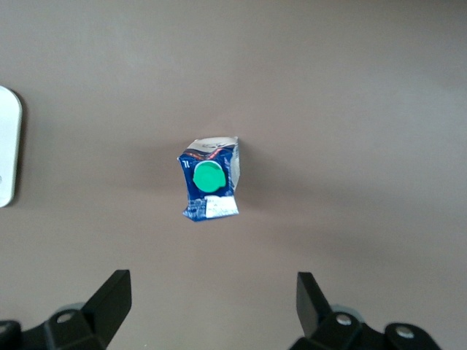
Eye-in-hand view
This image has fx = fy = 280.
* **distance, fingertips to the green cap:** 15.4 centimetres
